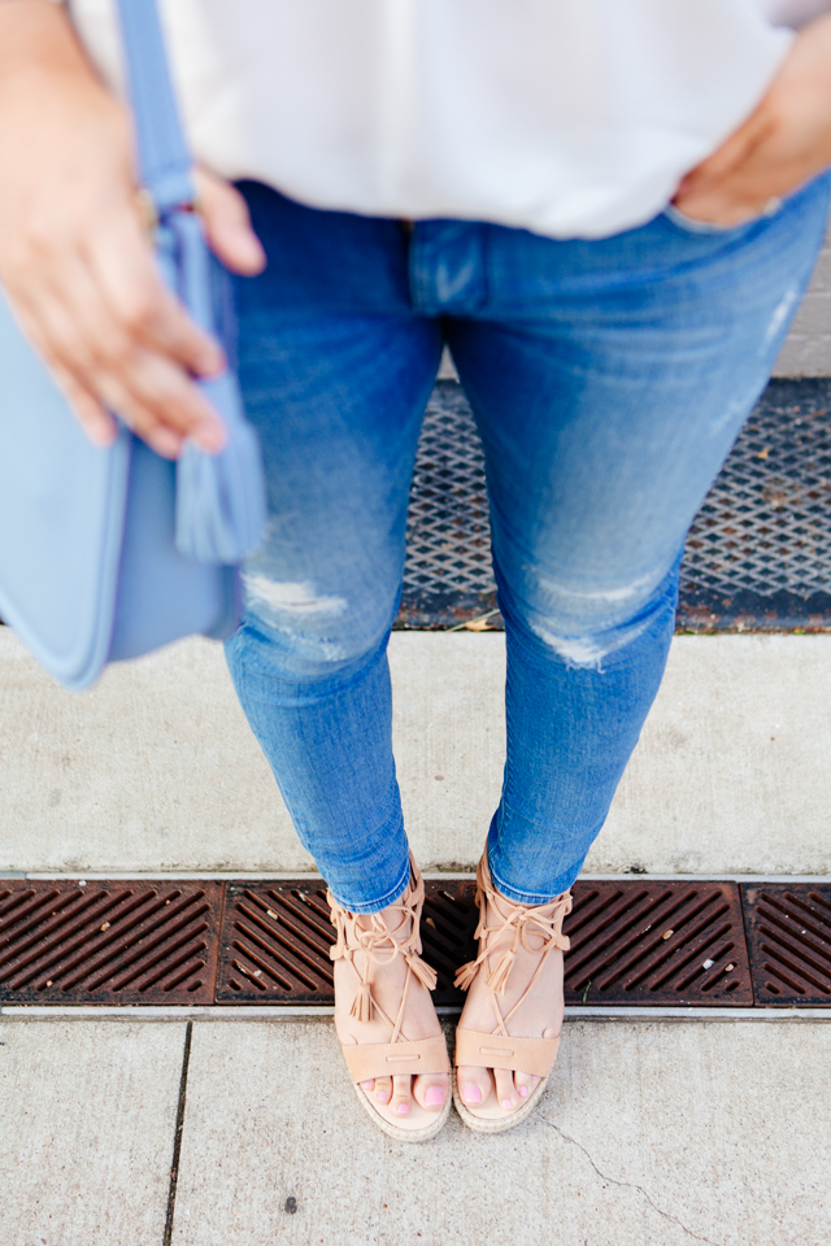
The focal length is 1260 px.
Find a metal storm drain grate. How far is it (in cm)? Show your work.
Pixel: (305, 937)
Edge pixels: (220, 953), (474, 927)
Size in pixels = sqrt((474 - 220)**2 + (953 - 927)**2) = 255 px
Real size ~ 21.4 cm
Distance = focal length * real size / size in pixels = 1260 * 21.4 / 255 = 105.7 cm
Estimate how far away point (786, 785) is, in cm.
113.7
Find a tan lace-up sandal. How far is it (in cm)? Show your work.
Pixel: (503, 952)
Edge pixels: (484, 850), (495, 1131)
Size in pixels = sqrt((495 - 484)**2 + (1131 - 850)**2) = 281 px
Real size ~ 21.3 cm
Distance = focal length * real size / size in pixels = 1260 * 21.3 / 281 = 95.5 cm
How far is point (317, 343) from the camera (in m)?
0.60
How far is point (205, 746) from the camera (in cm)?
116.9
